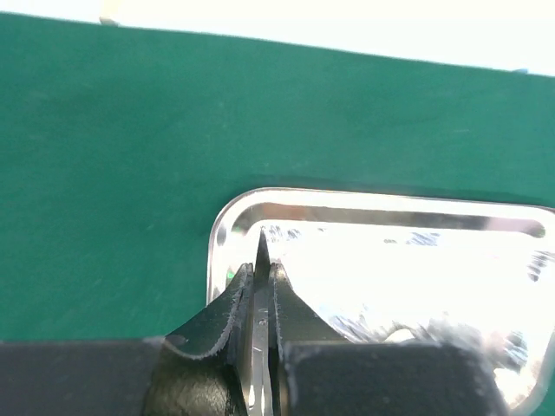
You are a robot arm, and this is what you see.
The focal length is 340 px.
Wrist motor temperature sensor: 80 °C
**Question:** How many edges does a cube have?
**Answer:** A cube has twelve edges.

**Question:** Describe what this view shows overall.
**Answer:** A shiny metal tray with rounded corners lies on a plain green surface, with a bright white area beyond it. Dark gripper fingers reach in from the bottom edge, with a thin pointed object between them.

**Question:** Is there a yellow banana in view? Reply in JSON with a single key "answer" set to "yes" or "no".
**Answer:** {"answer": "no"}

**Question:** Looking at this photo, what's the depth of the tray at pixel 347,204?
**Answer:** Approximately 21.0 centimeters

**Question:** Is the spot at 204,81 more distant from the camera than 8 centimeters? Yes or no?
**Answer:** Yes

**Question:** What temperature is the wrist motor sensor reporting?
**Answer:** 80 °C

**Question:** Along the viewing direction, how far away is the spot at 284,114?
**Answer:** Approximately 19.5 centimeters

**Question:** Which is the far one, the spot at 74,321 or the spot at 438,309?
**Answer:** The spot at 438,309

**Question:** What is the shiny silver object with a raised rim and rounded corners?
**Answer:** It is a metal tray.

